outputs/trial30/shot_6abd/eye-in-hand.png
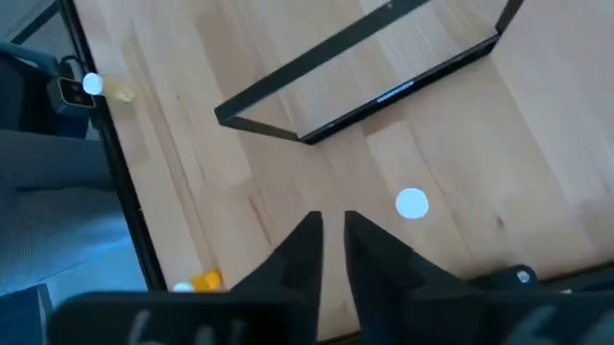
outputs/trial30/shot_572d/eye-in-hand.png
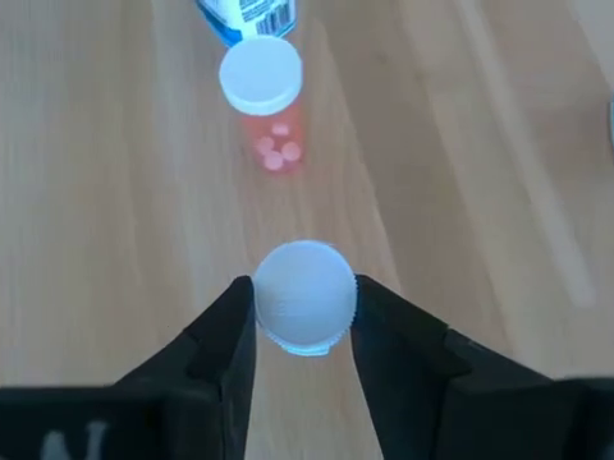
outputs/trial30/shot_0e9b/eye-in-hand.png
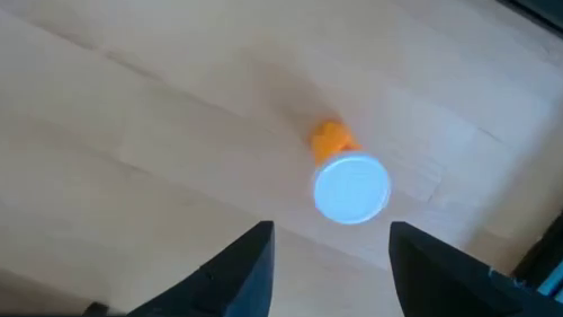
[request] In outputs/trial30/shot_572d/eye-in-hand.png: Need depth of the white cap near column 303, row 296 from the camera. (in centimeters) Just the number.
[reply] 10.1
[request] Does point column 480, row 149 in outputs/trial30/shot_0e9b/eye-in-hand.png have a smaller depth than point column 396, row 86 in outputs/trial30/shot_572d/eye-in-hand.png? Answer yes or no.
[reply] Yes.
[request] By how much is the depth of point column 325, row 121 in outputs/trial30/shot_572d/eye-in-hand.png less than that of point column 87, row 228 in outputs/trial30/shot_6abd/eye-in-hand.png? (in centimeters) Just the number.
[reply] 41.3
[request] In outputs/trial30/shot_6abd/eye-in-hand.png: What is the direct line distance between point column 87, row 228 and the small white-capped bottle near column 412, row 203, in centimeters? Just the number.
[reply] 62.0
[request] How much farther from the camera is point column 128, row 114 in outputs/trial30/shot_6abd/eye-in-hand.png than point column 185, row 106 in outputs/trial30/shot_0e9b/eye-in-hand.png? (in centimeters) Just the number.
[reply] 27.6
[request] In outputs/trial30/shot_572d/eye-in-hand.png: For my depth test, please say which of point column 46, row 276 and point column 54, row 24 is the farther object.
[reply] point column 54, row 24
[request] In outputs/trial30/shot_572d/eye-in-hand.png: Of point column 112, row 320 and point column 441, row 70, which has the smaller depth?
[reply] point column 112, row 320
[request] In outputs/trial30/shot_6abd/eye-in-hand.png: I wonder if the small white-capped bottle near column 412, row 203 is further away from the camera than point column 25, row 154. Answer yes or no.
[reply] No.
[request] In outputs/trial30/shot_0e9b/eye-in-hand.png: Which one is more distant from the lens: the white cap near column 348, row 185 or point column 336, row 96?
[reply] point column 336, row 96
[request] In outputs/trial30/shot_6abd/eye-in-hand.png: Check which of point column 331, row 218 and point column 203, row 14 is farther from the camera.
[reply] point column 203, row 14
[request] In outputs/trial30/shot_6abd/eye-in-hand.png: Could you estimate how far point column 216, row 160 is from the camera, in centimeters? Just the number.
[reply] 40.4
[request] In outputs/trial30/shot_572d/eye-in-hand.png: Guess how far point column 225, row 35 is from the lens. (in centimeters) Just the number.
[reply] 19.4
